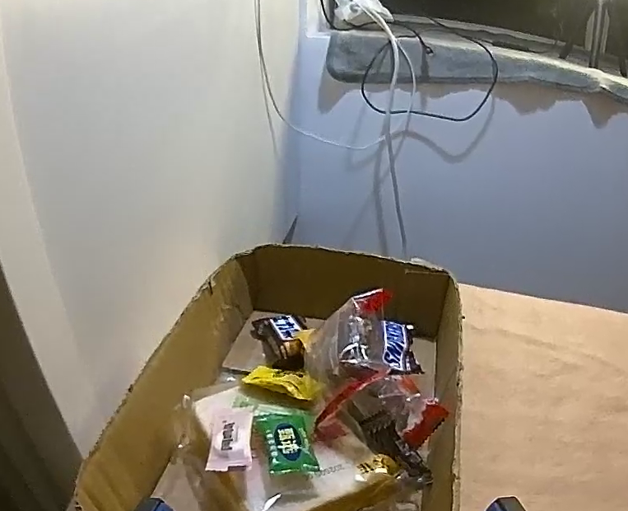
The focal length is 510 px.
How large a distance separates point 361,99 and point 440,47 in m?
0.150

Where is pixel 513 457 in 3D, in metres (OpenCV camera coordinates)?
(0.127, 0.122, 0.283)

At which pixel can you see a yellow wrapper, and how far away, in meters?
(281, 384), 0.279 meters

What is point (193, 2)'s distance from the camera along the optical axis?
0.383m

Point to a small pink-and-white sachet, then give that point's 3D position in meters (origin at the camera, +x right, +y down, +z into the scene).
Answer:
[227, 439], at (-0.043, 0.088, 0.231)

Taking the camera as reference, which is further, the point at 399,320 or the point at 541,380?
the point at 399,320

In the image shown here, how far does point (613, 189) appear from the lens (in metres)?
0.744

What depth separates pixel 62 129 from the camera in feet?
0.821

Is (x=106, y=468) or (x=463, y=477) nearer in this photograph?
(x=106, y=468)

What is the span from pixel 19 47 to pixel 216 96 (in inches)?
10.77

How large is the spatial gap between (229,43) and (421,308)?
32.2 centimetres

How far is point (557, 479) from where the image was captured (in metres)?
0.265

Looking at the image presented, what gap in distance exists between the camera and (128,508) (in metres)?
0.234

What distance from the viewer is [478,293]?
44.2 centimetres

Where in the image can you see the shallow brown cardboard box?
(443,392)

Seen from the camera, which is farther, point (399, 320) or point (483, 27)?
point (483, 27)

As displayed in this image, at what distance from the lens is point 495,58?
0.698 metres

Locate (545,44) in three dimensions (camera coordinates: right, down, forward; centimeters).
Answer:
(44.5, -44.6, 88.0)

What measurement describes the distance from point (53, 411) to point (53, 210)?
0.367 feet

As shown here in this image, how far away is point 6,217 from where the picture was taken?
0.673ft
